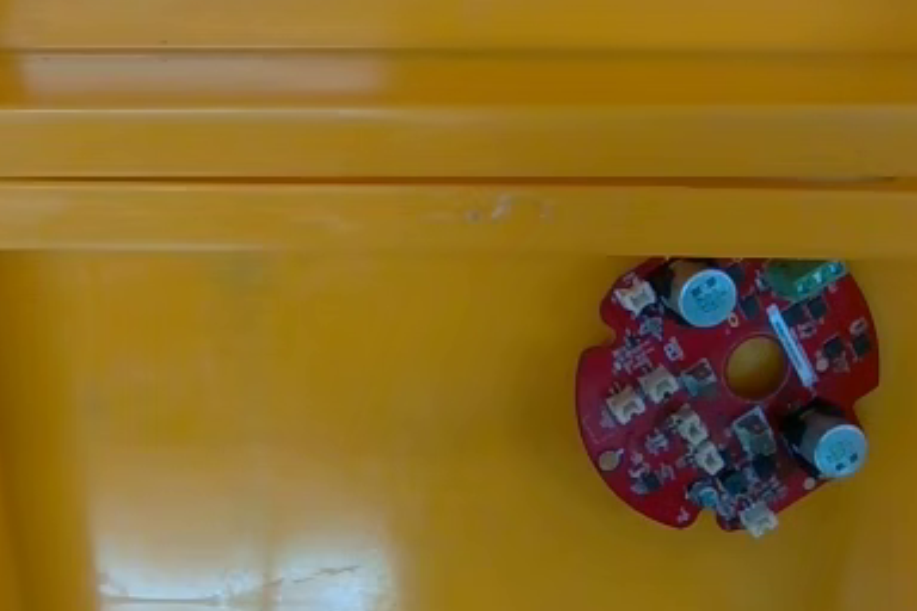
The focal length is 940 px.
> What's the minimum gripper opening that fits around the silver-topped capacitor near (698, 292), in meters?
0.020 meters
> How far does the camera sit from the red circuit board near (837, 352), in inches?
10.7 inches
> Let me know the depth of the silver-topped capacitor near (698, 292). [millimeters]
242 millimeters
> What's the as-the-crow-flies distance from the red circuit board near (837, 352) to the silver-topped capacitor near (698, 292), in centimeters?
5.9 centimeters
